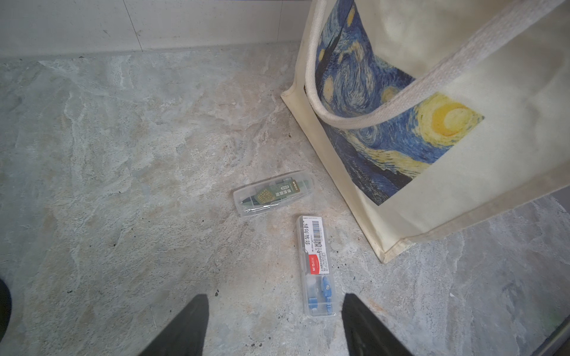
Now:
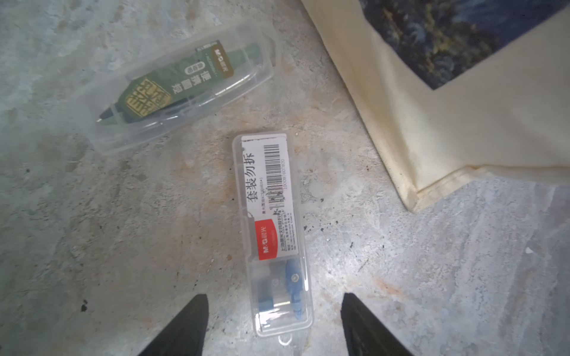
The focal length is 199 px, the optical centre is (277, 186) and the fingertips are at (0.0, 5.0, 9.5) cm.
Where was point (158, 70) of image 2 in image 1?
[270, 186]
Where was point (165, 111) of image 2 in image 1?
[272, 202]
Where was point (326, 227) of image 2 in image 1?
[340, 266]
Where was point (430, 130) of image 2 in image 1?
[382, 221]
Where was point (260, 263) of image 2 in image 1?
[311, 275]
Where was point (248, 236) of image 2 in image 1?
[305, 262]
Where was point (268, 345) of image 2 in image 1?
[312, 333]
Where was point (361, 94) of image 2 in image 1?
[352, 204]
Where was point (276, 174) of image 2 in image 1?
[318, 234]
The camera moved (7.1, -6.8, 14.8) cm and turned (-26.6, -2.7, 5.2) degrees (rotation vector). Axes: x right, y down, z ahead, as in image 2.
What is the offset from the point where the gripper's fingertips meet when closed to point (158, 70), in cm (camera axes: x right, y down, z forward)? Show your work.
In image 1: (270, 186)
Lens distortion: small
With the camera's turn undone = (270, 186) rotated by (26.6, 2.7, -5.2) degrees = (275, 87)
Parallax in x = 275 − 158 = 117 px
Pixels from centre = 275 − 277 = -2 px
Depth = (focal length × move right − pixels from centre × move ahead) / parallax = (199 × 7.1 − (-2) × 14.8) / 117 = (1412.9 − (-29.6)) / 117 = 1442.5 / 117 = 12.3 cm
Right of the camera ≈ -7.3 cm
Down from the camera ≈ -6.7 cm
From the fingertips = (right, down, depth) − fingertips = (-7.3, -6.7, 12.3) − (0.0, 5.0, 9.5) = (-7.3, -11.7, 2.8) cm
Between the fingers? no
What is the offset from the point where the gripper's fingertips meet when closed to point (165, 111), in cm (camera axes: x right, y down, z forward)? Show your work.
In image 1: (272, 202)
Lens distortion: small
With the camera's turn undone = (272, 202) rotated by (26.6, 2.7, -5.2) degrees = (279, 106)
Parallax in x = 279 − 165 = 114 px
Pixels from centre = 279 − 277 = 2 px
Depth = (focal length × move right − pixels from centre × move ahead) / parallax = (199 × 7.1 − 2 × 14.8) / 114 = (1412.9 − 29.6) / 114 = 1383.3 / 114 = 12.1 cm
Right of the camera ≈ -6.8 cm
Down from the camera ≈ -4.3 cm
From the fingertips = (right, down, depth) − fingertips = (-6.8, -4.3, 12.1) − (0.0, 5.0, 9.5) = (-6.8, -9.3, 2.6) cm
Between the fingers? no
